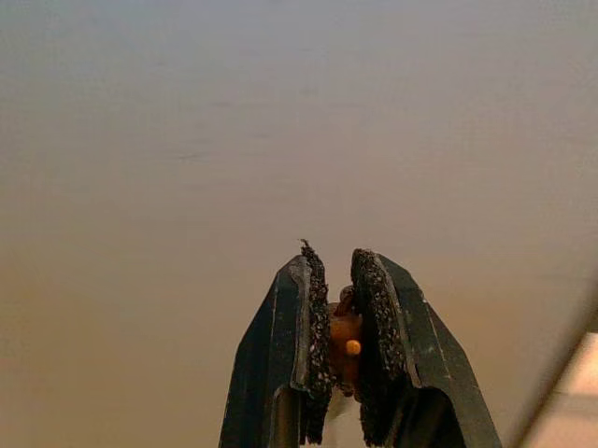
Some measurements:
Between the keys seen at column 347, row 341 and point column 323, row 295, what's the distance?
Somewhere around 0.5 inches.
Give the depth of the keys seen at column 347, row 341 relative to the camera.
The camera is 3.4 inches from the keys seen at column 347, row 341.
whats closer to the camera point column 480, row 430 or point column 323, row 295
Point column 480, row 430 is closest.
Compute the depth of point column 449, row 385 in camera coordinates.
About 2.6 inches from the camera.
I want to know how far point column 265, row 405 is from the camera.
2.5 inches, roughly.
